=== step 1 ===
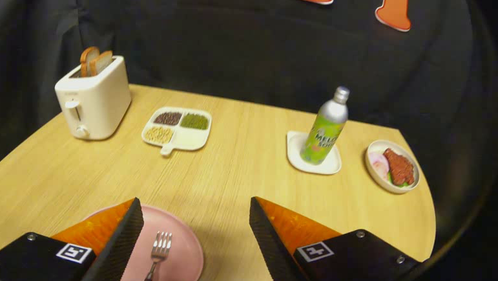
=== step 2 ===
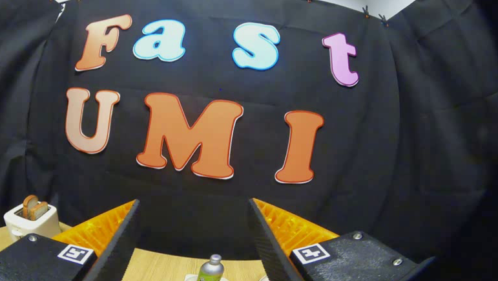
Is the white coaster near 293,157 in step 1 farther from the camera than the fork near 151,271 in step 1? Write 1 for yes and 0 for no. 1
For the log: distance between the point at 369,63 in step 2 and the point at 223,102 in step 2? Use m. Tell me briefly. The distance is about 0.736 m.
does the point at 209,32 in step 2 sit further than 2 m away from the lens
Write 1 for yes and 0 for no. 0
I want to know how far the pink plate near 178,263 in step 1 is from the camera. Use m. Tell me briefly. Roughly 0.254 m from the viewpoint.
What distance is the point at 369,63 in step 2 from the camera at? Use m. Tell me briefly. Looks like 0.837 m.
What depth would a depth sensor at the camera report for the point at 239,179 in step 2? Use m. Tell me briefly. Looks like 0.781 m.
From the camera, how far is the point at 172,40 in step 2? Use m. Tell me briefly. The depth is 0.741 m.
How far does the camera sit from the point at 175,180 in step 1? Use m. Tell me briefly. I'd say 0.402 m.
